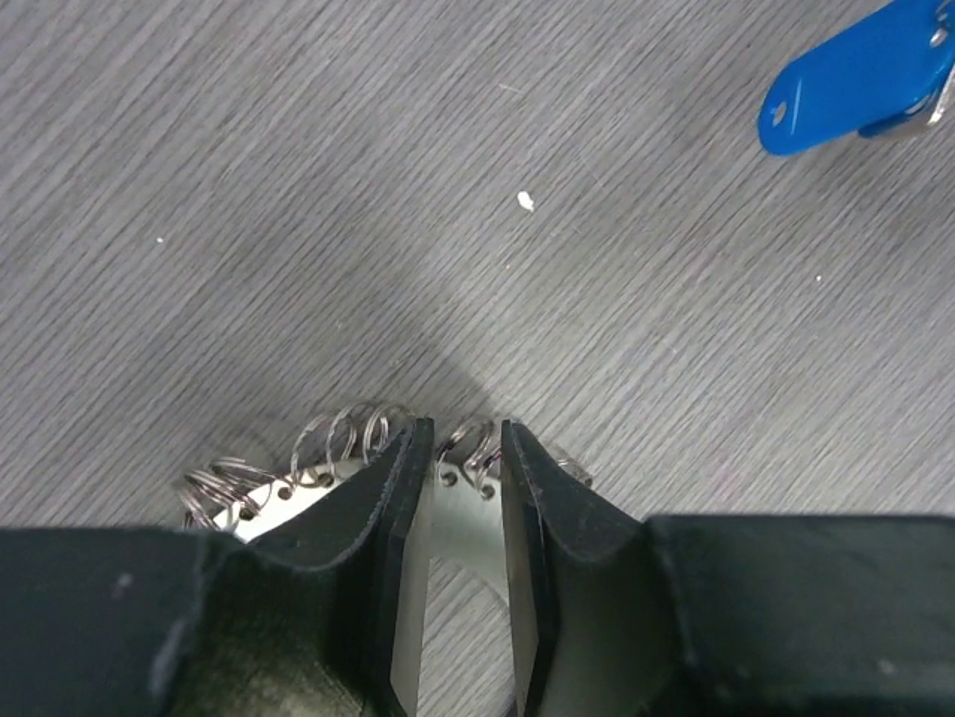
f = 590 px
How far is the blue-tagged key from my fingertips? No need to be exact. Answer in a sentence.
From the end effector fingertips to the blue-tagged key it is 11 cm.
